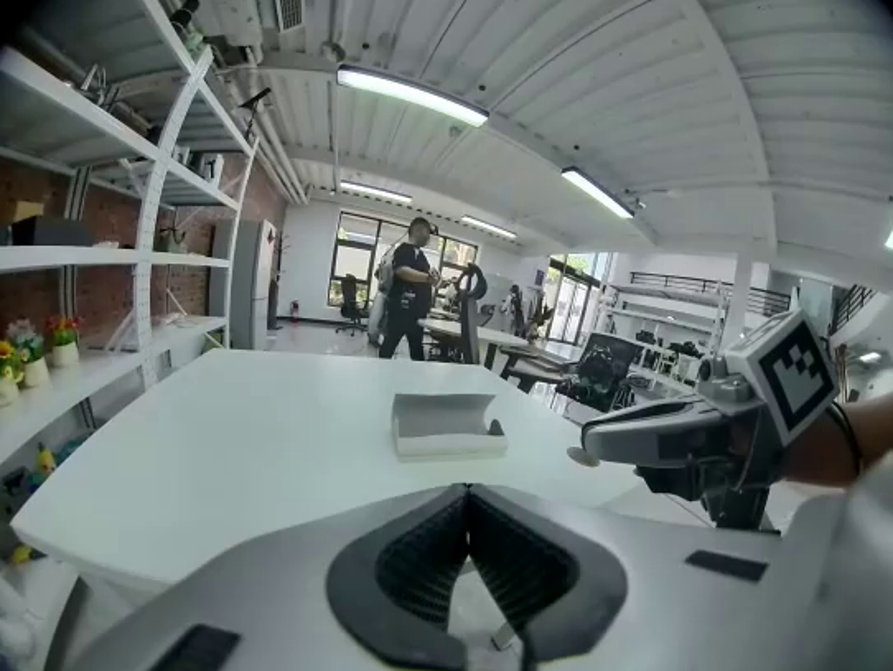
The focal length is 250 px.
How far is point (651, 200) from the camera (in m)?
2.45
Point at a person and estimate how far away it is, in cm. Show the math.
Location: (411, 287)
Edges: (392, 286), (431, 292)
Apparent size = sqrt((431 - 392)**2 + (292 - 286)**2) = 39 px
True size ~ 35.9 cm
Distance from the camera = focal length * true size / apparent size = 250 * 35.9 / 39 = 230.1 cm
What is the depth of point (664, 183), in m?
2.02
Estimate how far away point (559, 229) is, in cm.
439.5
